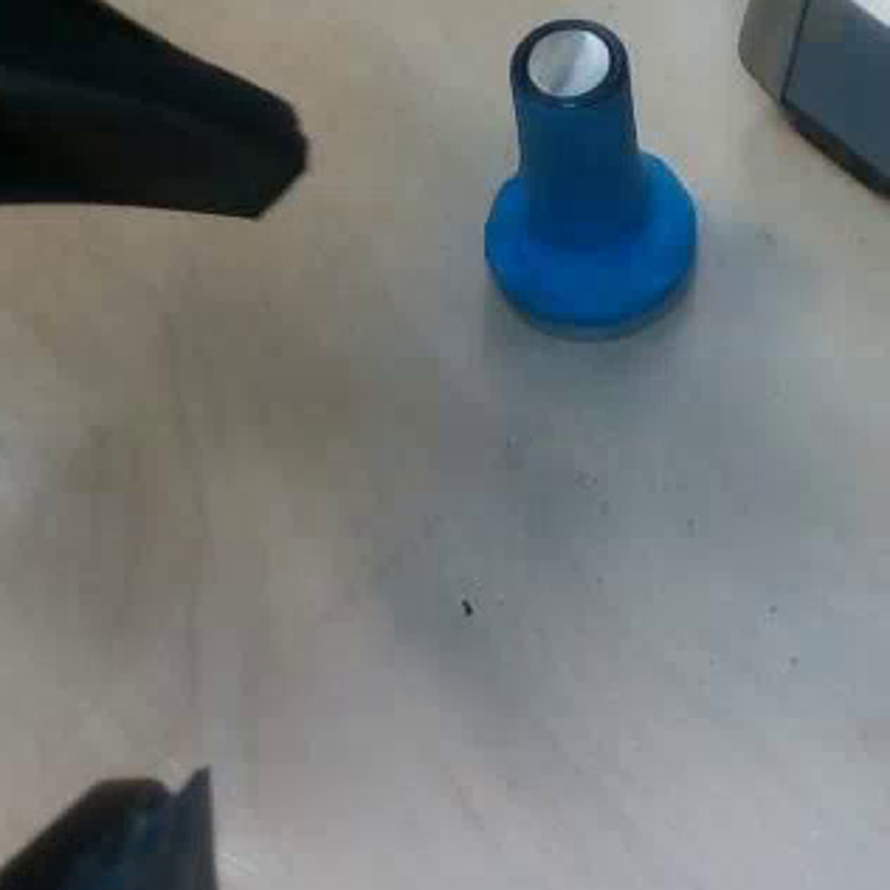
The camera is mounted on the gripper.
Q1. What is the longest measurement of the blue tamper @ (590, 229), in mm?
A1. I'd say 73 millimeters.

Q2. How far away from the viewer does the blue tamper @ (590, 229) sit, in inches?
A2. It's 15.4 inches away.

